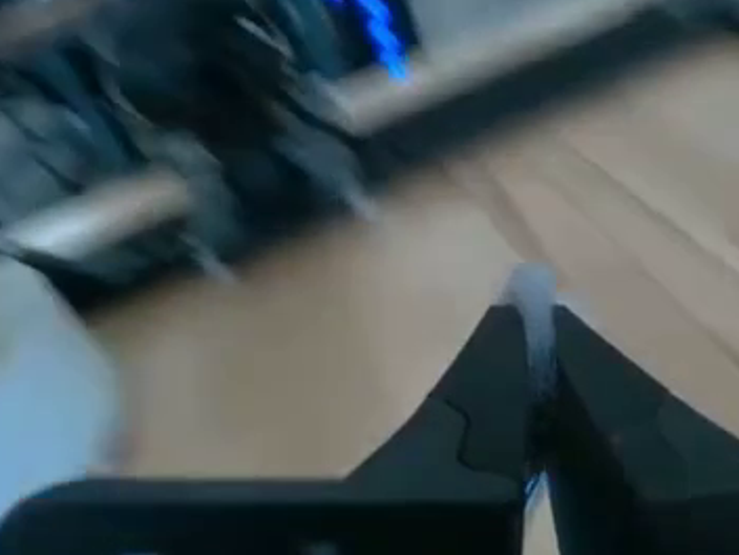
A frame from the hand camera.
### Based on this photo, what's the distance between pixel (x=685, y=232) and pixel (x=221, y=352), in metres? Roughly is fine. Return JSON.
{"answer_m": 0.27}

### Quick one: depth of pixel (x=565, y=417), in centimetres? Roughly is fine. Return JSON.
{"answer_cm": 8}

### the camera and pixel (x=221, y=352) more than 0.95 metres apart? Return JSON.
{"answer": false}

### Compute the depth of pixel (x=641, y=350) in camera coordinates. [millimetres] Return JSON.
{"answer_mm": 307}

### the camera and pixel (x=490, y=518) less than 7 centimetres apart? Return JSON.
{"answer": true}

